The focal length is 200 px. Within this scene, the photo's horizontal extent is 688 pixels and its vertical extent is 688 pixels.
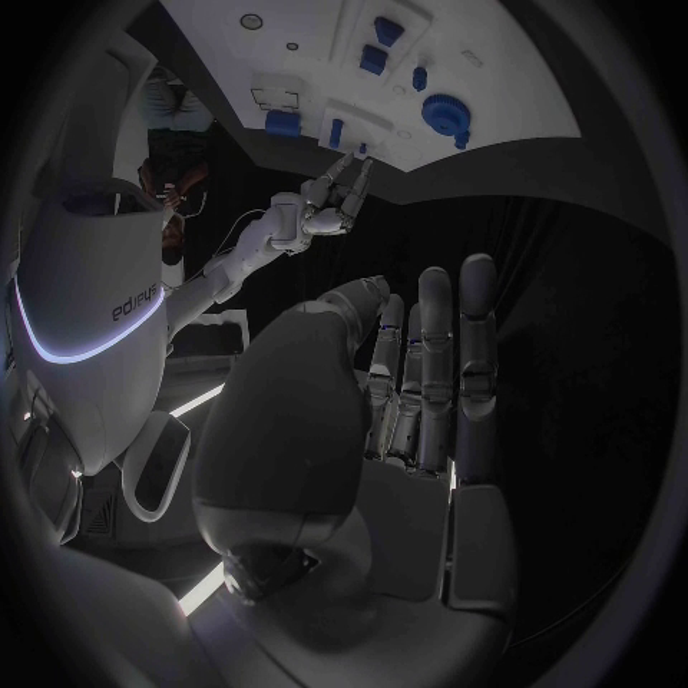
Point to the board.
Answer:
[489, 73]

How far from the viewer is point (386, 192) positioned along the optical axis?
61.5cm

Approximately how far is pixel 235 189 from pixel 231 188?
4.1 cm

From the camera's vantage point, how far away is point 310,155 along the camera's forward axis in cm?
43.5

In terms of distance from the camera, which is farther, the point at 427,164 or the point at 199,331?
the point at 199,331

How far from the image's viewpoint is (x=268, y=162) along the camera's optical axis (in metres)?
0.52

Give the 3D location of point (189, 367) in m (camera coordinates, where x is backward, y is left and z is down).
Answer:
(-2.886, 2.891, 0.331)

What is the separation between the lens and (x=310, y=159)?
46.8 cm

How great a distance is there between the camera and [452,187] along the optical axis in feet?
1.19

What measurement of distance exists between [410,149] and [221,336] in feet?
5.76

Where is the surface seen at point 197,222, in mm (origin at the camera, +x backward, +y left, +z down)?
(-995, 1024, -672)

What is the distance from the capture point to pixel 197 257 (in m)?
1.09

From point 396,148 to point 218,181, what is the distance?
1.18 metres

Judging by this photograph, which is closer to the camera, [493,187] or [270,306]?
[493,187]

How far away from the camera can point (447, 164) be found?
0.28m

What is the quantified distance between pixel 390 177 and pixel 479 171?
10.82 inches

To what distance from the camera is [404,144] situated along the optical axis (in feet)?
0.89

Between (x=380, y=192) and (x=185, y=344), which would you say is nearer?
(x=380, y=192)
